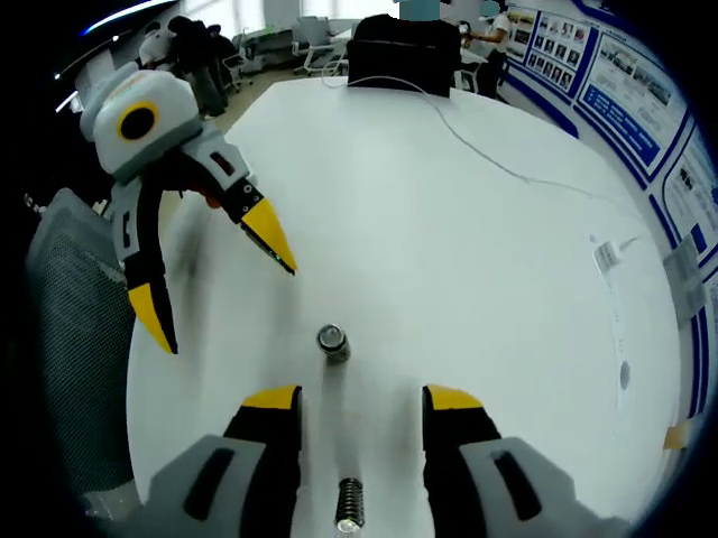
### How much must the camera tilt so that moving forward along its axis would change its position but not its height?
62 degrees

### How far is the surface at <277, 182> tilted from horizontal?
0 degrees

